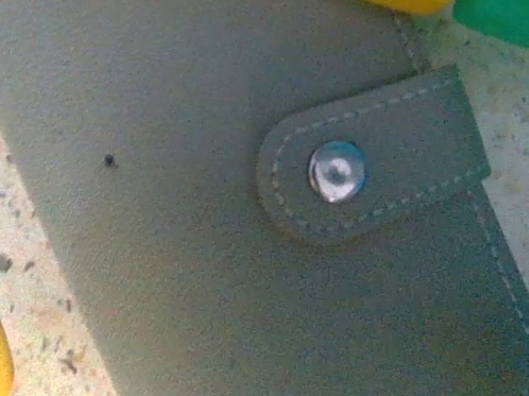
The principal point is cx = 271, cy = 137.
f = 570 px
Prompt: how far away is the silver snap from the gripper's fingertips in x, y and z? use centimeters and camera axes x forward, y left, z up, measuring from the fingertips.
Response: [0.0, -1.0, 2.9]

